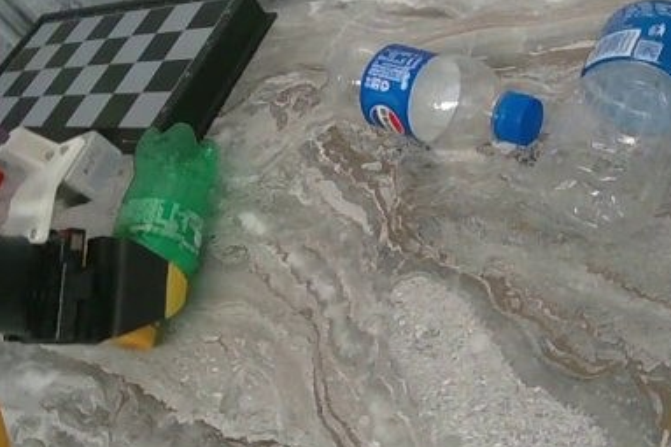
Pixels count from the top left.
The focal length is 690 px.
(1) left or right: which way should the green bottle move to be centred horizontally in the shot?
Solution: right
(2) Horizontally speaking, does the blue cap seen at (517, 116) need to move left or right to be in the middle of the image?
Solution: left
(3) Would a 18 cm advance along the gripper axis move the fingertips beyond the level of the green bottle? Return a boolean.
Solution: False
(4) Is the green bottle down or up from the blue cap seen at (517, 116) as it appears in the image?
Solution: down
